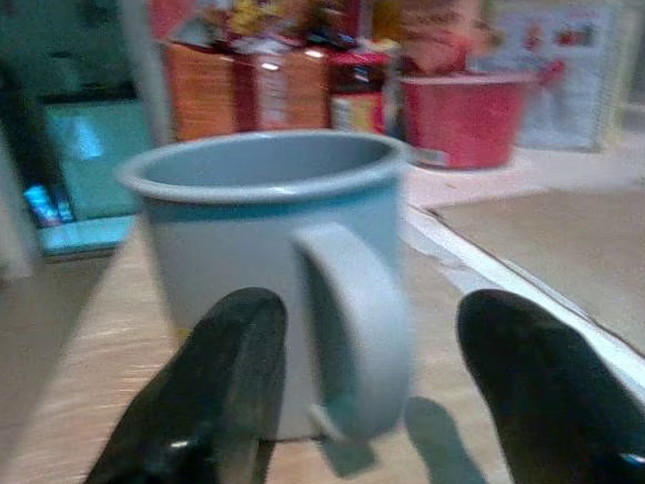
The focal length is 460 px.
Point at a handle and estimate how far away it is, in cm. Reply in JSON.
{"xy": [358, 302], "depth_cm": 9.1}
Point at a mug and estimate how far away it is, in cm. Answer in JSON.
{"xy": [289, 213], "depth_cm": 10.2}
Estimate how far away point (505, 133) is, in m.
0.413
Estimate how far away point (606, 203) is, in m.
0.323
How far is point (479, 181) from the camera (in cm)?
39.2
